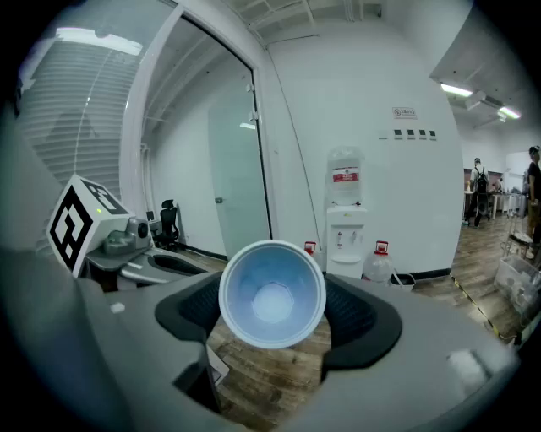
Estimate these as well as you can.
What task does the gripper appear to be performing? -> Holding a cup
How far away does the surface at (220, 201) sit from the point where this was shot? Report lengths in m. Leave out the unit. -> 1.48
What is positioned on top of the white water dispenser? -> A large clear water bottle is on top of the dispenser.
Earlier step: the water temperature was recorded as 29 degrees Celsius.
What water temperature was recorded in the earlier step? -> The recorded water temperature was 29 degrees Celsius.
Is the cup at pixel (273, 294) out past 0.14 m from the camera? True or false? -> False
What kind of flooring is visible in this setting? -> The floor has a wood-plank appearance.
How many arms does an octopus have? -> An octopus has eight arms.
